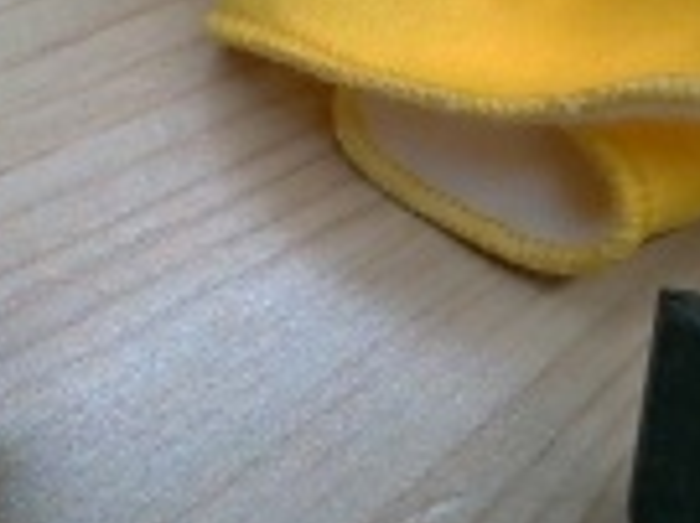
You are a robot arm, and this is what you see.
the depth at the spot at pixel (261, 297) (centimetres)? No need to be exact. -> ~12 centimetres
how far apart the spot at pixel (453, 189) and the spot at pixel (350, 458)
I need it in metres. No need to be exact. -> ~0.03 metres
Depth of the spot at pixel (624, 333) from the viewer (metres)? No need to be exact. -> ~0.12 metres
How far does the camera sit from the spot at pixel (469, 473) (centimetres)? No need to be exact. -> ~11 centimetres
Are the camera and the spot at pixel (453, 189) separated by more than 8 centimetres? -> Yes
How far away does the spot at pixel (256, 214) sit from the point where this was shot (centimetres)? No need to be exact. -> ~12 centimetres
